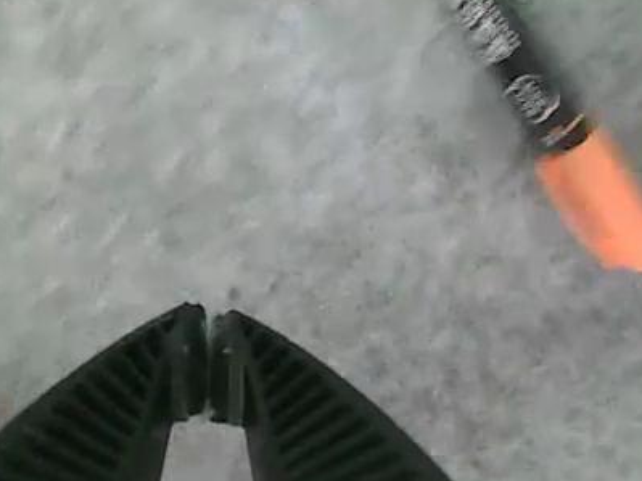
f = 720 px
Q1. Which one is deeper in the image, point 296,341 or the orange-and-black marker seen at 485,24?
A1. Looking at the orange-and-black marker seen at 485,24 and point 296,341, the one further back is point 296,341.

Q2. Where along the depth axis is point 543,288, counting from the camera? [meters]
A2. Looking through the camera, point 543,288 is about 0.199 meters away.

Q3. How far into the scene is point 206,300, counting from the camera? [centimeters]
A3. Point 206,300 is at a depth of 20.4 centimeters.

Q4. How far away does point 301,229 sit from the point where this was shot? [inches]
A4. Point 301,229 appears at a camera distance of 7.6 inches.

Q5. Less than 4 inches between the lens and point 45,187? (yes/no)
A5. No

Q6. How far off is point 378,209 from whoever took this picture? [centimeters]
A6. In camera coordinates, point 378,209 has a depth of 18.9 centimeters.

